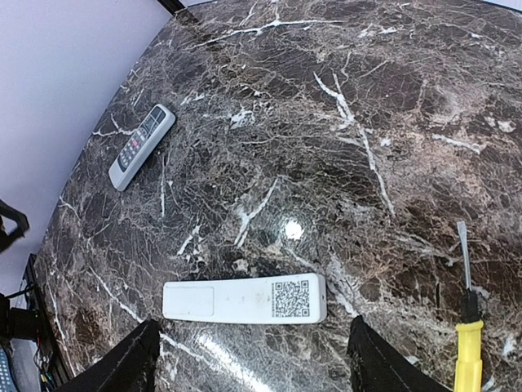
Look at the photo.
Which way, left or right, should a helper shove the long white remote control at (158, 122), as seen by the camera, so the gap between it and the gripper grows? left
If you cut the photo in half but wanted to keep the long white remote control, which half would you throw away, left or right? right
